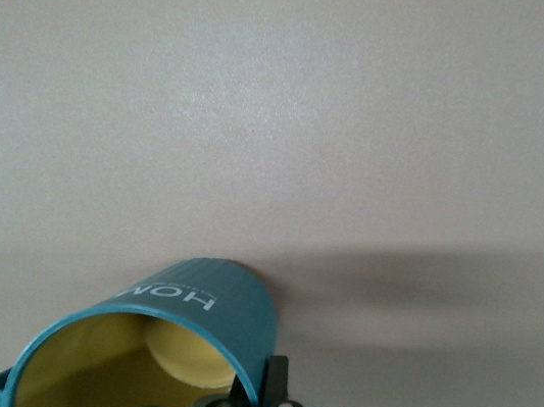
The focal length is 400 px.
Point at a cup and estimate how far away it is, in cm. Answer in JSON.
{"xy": [165, 344], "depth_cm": 21.6}
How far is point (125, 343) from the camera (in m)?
0.197
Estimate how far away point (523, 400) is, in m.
0.219
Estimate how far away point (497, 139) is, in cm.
20.2
